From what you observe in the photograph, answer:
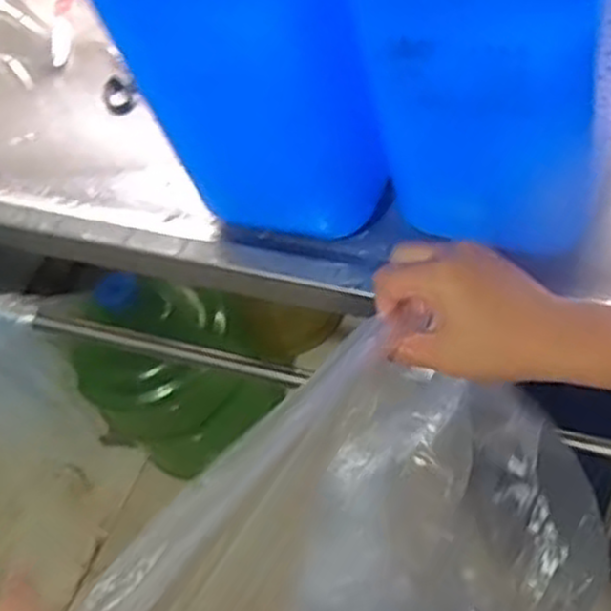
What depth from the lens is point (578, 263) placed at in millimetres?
609

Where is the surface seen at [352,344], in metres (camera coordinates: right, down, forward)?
(0.029, 0.021, 0.460)

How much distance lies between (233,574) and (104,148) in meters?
0.507

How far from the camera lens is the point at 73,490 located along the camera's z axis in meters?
1.558

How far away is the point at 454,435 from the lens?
1.651ft

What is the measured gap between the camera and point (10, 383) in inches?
48.24

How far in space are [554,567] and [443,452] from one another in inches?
6.39

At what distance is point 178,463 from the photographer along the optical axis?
4.738 ft

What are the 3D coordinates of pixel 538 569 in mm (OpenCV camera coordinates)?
(175, 191, 588)

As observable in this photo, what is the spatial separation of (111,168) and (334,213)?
10.48 inches

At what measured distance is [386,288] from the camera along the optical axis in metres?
0.449

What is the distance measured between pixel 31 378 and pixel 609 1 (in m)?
1.003

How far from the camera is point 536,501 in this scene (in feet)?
1.962

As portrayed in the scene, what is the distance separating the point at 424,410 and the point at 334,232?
0.679ft

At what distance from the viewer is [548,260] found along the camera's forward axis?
61.5cm

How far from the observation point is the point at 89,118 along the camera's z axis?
2.725 ft

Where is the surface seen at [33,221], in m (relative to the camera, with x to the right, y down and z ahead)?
(-0.247, -0.083, 0.757)
